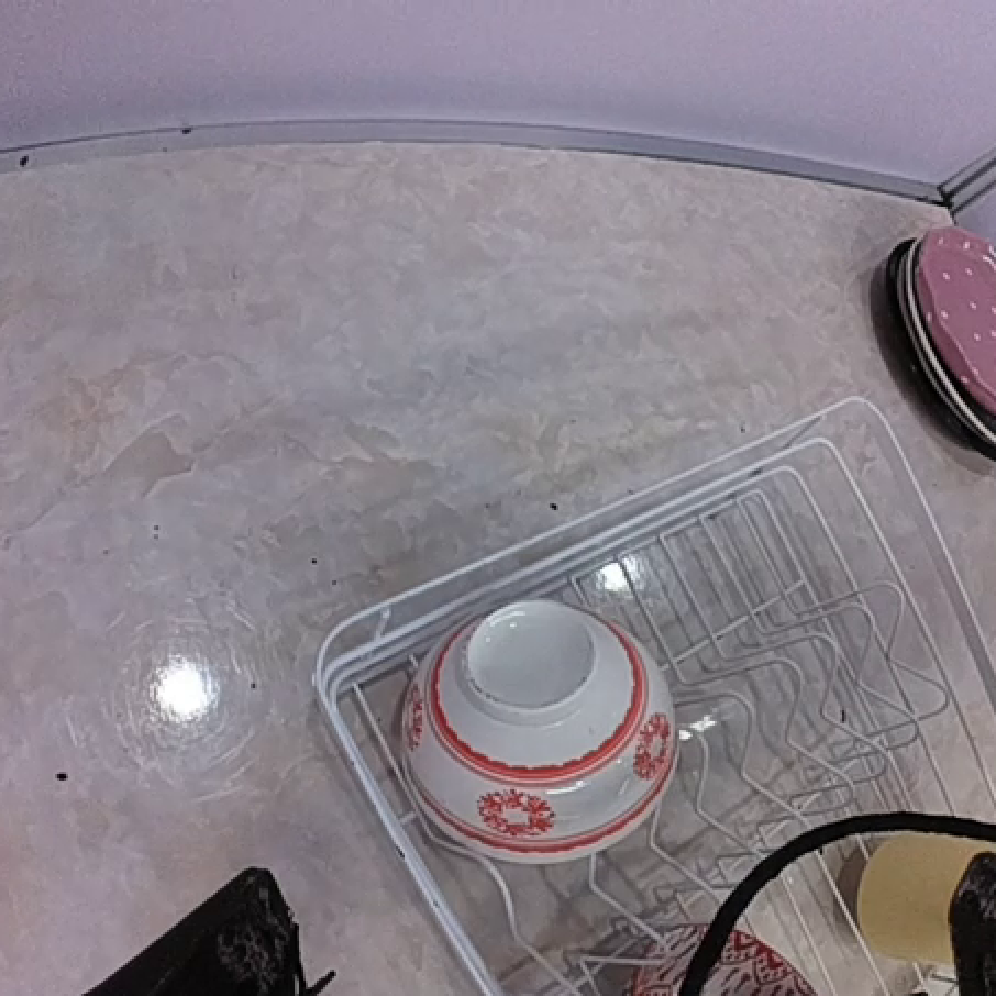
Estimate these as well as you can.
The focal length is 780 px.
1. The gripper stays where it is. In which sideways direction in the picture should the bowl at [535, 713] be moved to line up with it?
Right
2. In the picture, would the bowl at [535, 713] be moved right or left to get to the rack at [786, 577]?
Right
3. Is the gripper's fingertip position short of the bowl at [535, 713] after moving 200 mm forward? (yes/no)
No
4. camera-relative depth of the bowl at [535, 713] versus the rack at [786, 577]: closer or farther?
Closer
